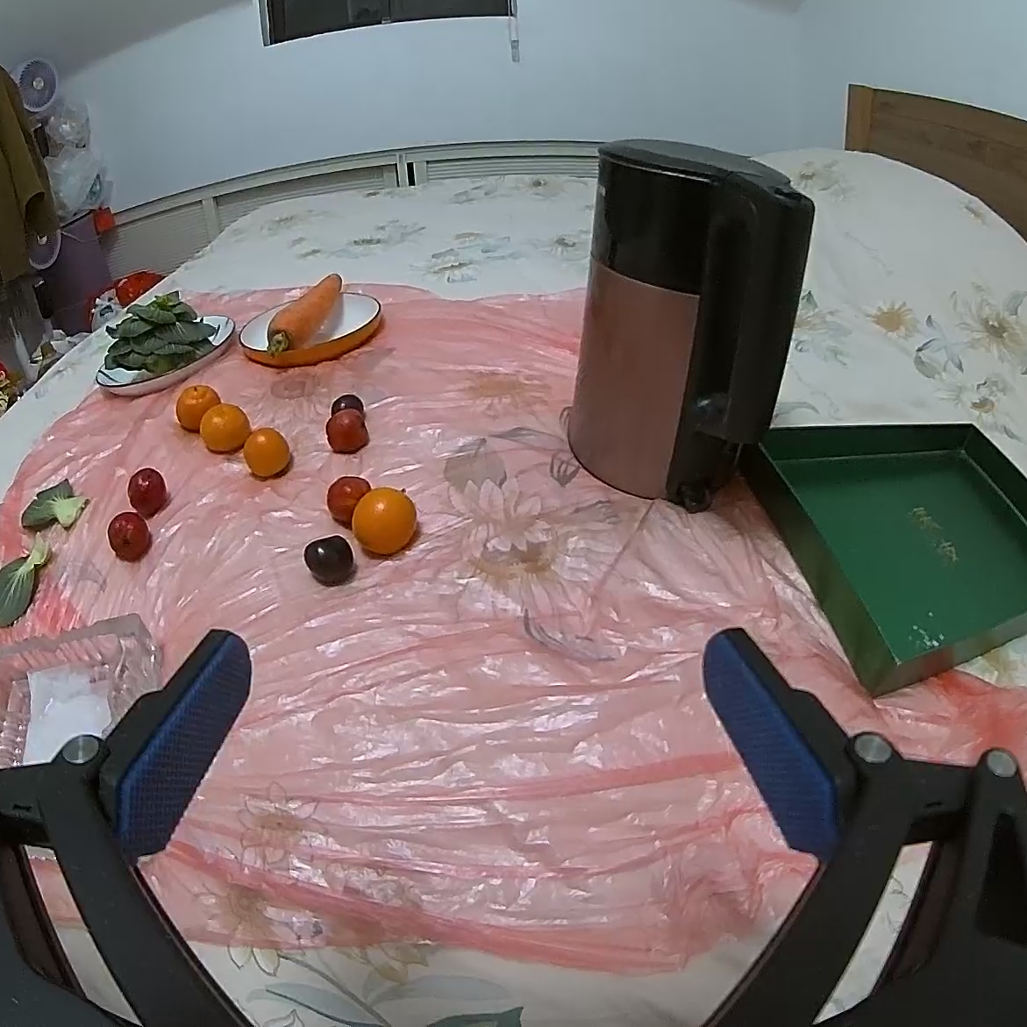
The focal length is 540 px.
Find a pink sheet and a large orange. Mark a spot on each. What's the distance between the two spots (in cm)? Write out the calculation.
Pink sheet: at (480, 744), depth ~ 21.8 cm
Large orange: at (382, 522), depth ~ 31.9 cm
Offset in the image plane ~ 10.8 cm
Depth offset = 31.9 - 21.8 = 10.1 cm
Distance = sqrt(offset in the image plane**2 + depth offset**2) = sqrt(10.8**2 + 10.1**2) = 14.8 cm
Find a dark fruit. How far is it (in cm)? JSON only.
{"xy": [328, 558], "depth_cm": 30.4}
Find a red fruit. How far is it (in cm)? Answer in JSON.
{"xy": [129, 534], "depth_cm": 32.5}
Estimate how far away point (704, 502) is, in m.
0.356
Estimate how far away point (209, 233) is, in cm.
187.1
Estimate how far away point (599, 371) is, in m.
0.366
